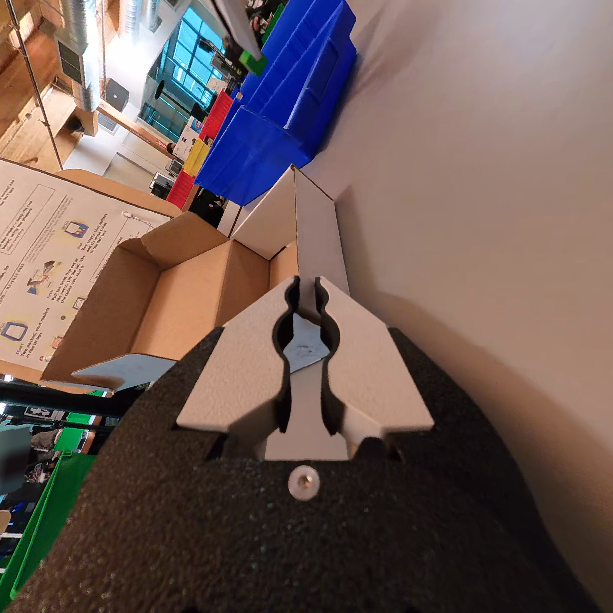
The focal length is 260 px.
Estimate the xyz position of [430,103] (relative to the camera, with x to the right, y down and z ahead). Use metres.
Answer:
(0.095, -0.155, 0.197)

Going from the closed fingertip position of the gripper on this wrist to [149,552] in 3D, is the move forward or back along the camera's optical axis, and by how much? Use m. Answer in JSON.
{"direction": "back", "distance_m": 0.111}

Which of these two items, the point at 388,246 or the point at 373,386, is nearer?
the point at 373,386

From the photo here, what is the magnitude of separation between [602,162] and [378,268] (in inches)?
4.06

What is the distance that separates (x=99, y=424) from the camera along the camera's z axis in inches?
52.53

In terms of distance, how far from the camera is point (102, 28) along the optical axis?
4511 millimetres

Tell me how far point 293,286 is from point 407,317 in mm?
65

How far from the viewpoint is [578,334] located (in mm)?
87

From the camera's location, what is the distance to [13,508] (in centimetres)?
131.0

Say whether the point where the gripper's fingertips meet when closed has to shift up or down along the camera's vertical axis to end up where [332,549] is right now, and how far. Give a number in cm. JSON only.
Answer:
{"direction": "down", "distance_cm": 5.4}

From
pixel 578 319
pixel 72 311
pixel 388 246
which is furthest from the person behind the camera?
pixel 72 311

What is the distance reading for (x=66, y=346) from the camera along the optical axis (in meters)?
0.212

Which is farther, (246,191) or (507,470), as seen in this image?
(246,191)

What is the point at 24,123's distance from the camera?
4411 millimetres

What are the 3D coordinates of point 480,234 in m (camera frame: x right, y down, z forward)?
(0.086, -0.036, 0.127)

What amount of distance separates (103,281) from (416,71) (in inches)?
13.87

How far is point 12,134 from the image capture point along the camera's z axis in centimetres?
417.4

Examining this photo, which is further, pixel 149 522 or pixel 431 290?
pixel 431 290

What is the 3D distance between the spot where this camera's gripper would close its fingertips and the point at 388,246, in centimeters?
6.4

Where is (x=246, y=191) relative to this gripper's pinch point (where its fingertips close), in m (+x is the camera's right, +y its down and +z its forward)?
(-0.112, -0.202, 0.332)

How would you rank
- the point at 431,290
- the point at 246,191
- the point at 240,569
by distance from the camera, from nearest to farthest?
the point at 240,569 < the point at 431,290 < the point at 246,191

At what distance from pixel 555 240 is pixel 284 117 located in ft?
1.882

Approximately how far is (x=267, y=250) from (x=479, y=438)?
26.1 cm

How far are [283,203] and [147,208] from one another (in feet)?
1.119

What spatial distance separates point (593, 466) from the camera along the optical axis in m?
0.074

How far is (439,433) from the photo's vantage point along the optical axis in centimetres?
6.3

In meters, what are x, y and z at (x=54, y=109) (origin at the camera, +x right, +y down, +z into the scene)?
(-4.661, -3.646, 4.756)
